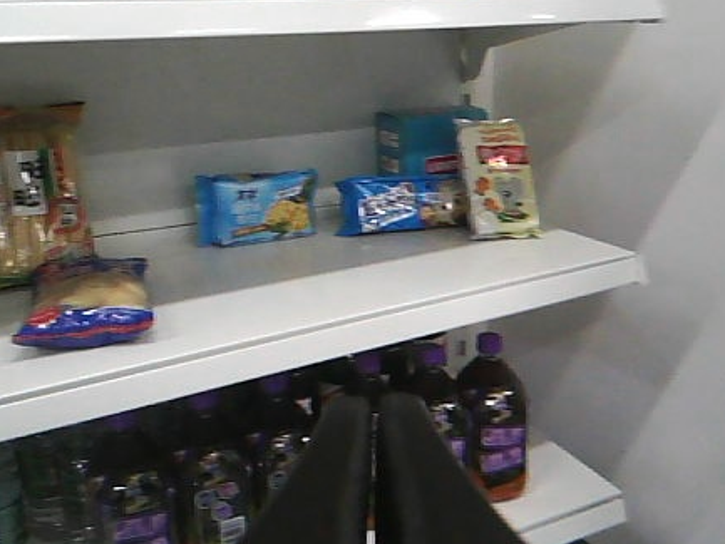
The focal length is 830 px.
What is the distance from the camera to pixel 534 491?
3.437ft

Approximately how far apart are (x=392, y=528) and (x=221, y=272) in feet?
2.826

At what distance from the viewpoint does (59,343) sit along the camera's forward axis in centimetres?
72.3

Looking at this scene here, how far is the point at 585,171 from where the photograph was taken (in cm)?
125.5

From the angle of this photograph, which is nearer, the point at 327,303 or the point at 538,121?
the point at 327,303

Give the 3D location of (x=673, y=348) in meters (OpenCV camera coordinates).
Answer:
(0.443, 0.110, 1.186)

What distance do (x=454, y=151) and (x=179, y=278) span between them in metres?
0.414

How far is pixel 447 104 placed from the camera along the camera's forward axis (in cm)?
121.1

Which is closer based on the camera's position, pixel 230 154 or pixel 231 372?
pixel 231 372

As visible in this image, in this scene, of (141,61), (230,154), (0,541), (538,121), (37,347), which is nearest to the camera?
(37,347)

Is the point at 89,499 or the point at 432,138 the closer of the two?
the point at 89,499

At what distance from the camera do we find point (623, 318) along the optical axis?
1255mm

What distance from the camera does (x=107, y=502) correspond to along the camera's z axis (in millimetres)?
827

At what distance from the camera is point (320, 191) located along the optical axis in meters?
1.144

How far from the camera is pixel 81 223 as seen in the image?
91.3 centimetres

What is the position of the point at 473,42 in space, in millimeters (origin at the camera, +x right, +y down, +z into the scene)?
(157, -328, 1177)

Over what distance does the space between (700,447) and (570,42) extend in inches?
24.20

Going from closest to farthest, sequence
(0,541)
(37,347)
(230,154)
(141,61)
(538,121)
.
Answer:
(37,347) → (0,541) → (141,61) → (230,154) → (538,121)

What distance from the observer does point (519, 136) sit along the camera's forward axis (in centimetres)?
107.1

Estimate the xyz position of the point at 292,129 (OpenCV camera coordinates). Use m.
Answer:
(-0.094, -0.190, 1.102)

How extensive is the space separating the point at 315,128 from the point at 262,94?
90mm

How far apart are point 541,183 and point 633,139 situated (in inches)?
7.84

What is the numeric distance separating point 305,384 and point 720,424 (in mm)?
594
